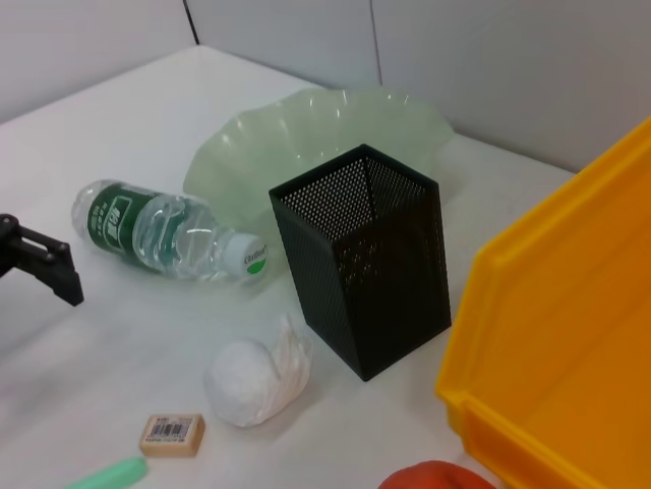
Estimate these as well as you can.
- lens-to-point column 359, row 369 distance: 0.369 m
- farther from viewpoint point column 114, row 84 vs point column 537, row 430: point column 114, row 84
- nearer the camera, point column 269, row 287 or point column 387, row 279: point column 387, row 279
- depth to point column 111, row 59: 0.880 m
